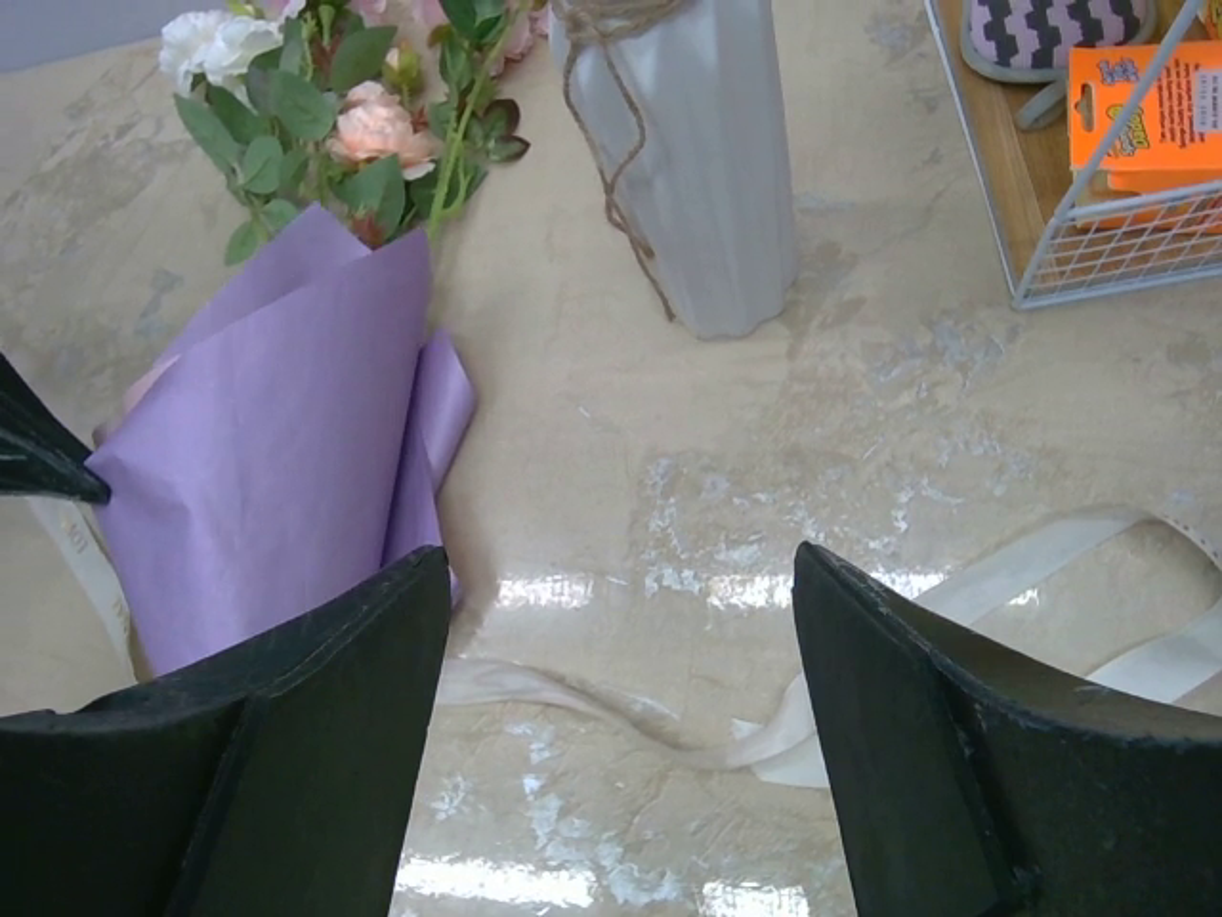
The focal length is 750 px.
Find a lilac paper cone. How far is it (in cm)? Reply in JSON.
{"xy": [264, 472], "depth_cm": 36.8}
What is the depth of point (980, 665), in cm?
8.5
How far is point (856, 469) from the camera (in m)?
0.39
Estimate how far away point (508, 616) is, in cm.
41.1
